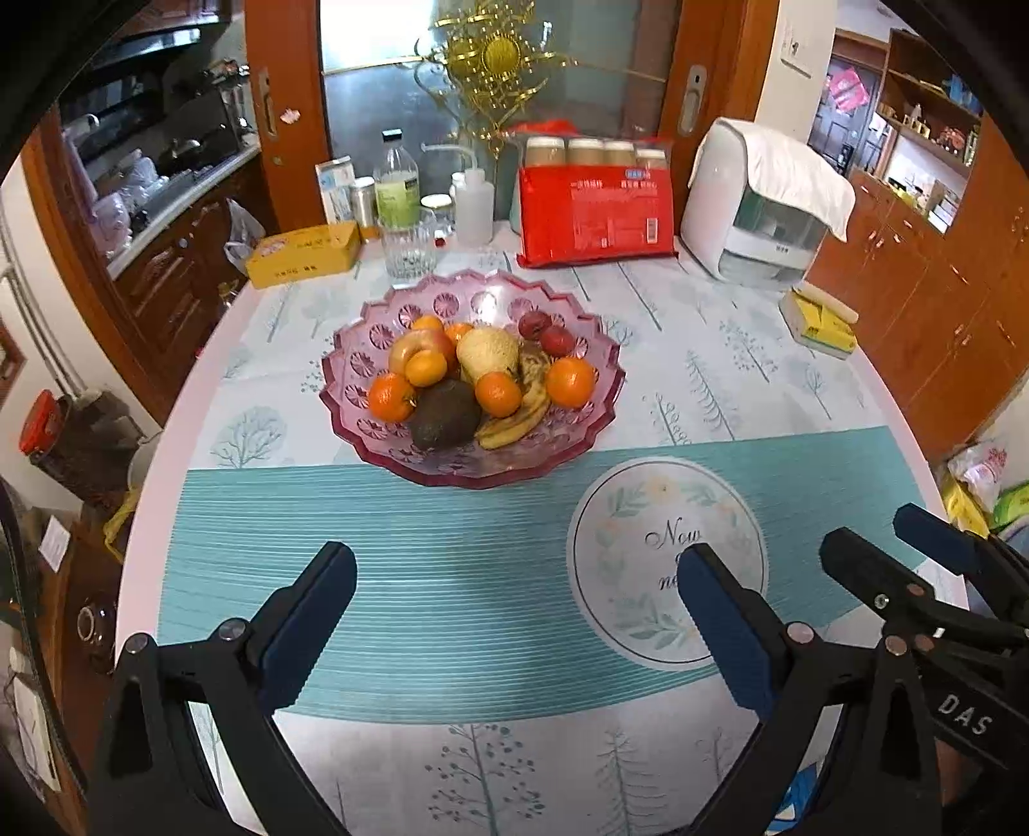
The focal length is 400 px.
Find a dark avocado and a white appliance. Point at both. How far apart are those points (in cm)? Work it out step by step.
Dark avocado: at (448, 413), depth ≈ 32.5 cm
White appliance: at (748, 239), depth ≈ 51.0 cm
Difference in the image plane ≈ 53.9 cm
Depth difference = 51.0 − 32.5 = 18.5 cm
Total distance = √(difference in the image plane² + depth difference²) = √(53.9² + 18.5²) = 57.0 cm
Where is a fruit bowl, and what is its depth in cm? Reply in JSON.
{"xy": [494, 300], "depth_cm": 43.7}
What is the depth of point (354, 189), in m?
0.525
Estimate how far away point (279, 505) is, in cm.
32.4
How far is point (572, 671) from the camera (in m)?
0.262
